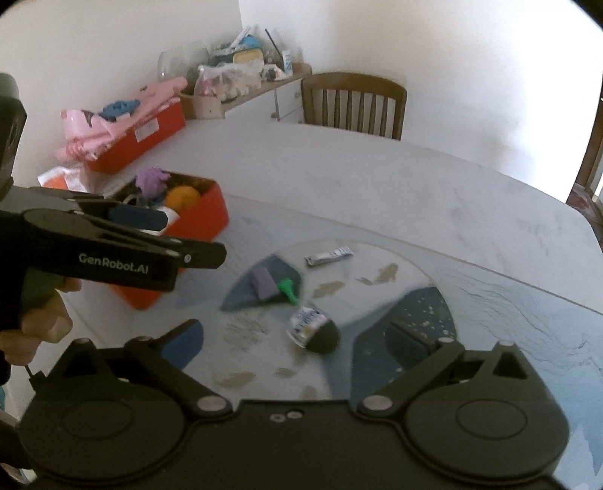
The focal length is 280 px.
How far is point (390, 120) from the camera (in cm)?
99.8
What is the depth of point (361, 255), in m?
0.323
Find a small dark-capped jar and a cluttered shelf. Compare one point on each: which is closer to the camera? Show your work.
Small dark-capped jar: pixel (310, 330), depth: about 24.6 cm
Cluttered shelf: pixel (241, 75), depth: about 77.2 cm
Compare the depths: 24.6 < 77.2
Closer to the camera: small dark-capped jar
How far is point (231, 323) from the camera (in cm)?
27.6
